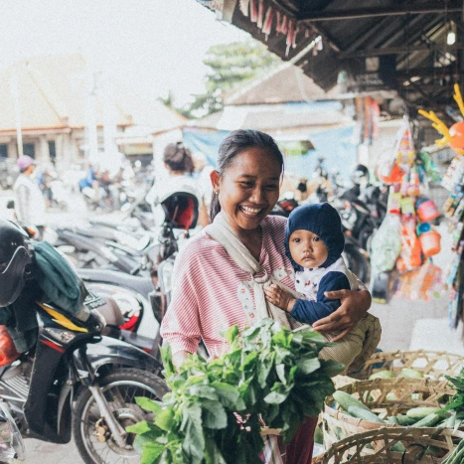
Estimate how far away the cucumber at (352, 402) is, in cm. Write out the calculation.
Endpoints: (336, 390), (370, 411)
True size ≈ 18.1 cm
Size in pixels = sqrt((370 - 336)^2 + (411 - 390)^2) = 40 px
Focal length ≈ 710 px
Depth = focal length * true size / size in pixels = 710 * 18.1 / 40 = 321.3 cm
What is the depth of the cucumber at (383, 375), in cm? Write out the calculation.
Endpoints: (369, 377), (394, 374)
True size ≈ 14.8 cm
Size in pixels = sqrt((394 - 369)^2 + (377 - 374)^2) = 25 px
Depth = focal length * true size / size in pixels = 710 * 14.8 / 25 = 420.3 cm
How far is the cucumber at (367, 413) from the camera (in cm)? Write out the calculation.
Endpoints: (347, 409), (384, 423)
True size ≈ 17.4 cm
Size in pixels = sqrt((384 - 347)^2 + (423 - 409)^2) = 40 px
Depth = focal length * true size / size in pixels = 710 * 17.4 / 40 = 308.8 cm
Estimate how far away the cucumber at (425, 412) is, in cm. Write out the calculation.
Endpoints: (405, 414), (440, 408)
True size ≈ 16.7 cm
Size in pixels = sqrt((440 - 405)^2 + (414 - 408)^2) = 36 px
Depth = focal length * true size / size in pixels = 710 * 16.7 / 36 = 329.4 cm
